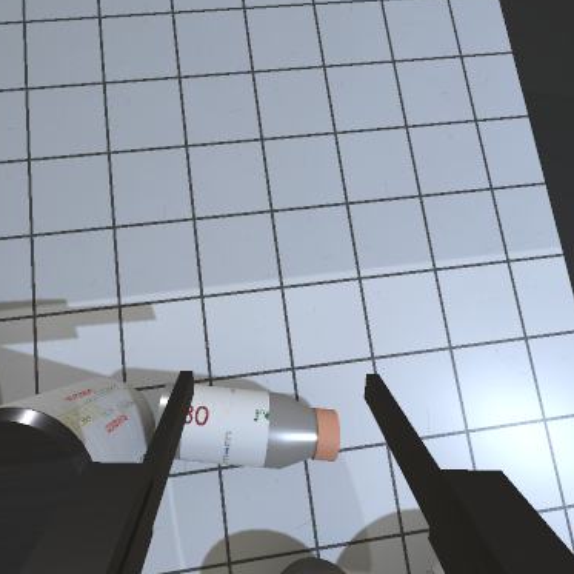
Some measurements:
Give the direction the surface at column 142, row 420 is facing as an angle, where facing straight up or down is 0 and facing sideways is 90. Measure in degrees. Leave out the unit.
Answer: 90
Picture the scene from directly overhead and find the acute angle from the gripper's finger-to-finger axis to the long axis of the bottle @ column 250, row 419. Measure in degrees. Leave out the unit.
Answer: 5
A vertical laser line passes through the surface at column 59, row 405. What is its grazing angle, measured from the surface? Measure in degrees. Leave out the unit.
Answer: 0
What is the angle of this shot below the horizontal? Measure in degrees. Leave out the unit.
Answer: 79
